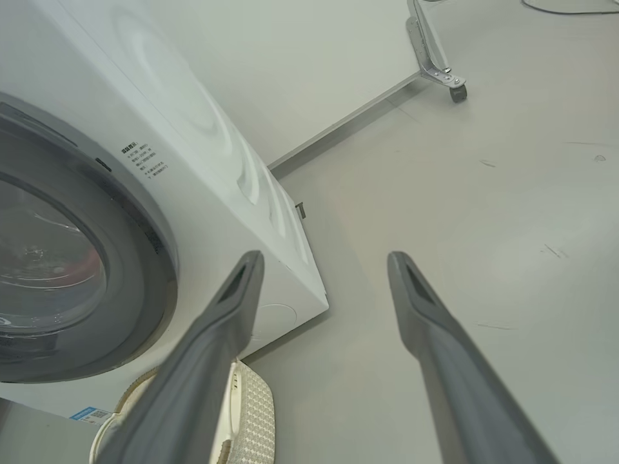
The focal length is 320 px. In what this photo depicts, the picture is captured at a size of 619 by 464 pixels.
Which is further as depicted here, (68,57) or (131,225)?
(131,225)

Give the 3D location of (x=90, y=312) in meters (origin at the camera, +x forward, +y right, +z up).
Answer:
(0.435, -0.303, -0.112)

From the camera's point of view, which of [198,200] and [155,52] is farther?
[155,52]

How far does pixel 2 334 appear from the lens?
0.44 metres

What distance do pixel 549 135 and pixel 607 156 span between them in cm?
12.1

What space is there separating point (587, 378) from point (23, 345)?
0.75m

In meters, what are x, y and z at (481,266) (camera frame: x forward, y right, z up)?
(0.535, 0.292, -0.058)

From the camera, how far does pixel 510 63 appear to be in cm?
86.6

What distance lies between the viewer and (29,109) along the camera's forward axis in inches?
11.38

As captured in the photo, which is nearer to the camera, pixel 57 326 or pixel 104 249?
pixel 104 249

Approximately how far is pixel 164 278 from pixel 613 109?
2.859 ft

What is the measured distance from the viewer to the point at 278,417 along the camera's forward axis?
0.53m

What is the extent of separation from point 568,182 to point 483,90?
16.22 inches

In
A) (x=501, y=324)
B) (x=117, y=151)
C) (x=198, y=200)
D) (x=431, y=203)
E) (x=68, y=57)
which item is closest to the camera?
(x=68, y=57)

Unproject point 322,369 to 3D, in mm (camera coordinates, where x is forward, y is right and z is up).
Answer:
(545, 22, -236)

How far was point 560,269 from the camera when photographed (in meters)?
0.47

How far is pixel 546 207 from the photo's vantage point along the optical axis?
1.795 feet

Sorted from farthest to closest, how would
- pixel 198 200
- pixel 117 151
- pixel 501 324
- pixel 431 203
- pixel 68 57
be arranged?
pixel 431 203 → pixel 501 324 → pixel 198 200 → pixel 117 151 → pixel 68 57

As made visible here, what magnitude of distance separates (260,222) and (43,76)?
29.6cm

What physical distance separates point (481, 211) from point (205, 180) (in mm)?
511

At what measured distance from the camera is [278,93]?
0.87 m

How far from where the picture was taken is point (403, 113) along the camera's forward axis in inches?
37.75

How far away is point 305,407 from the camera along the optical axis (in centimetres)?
51.3
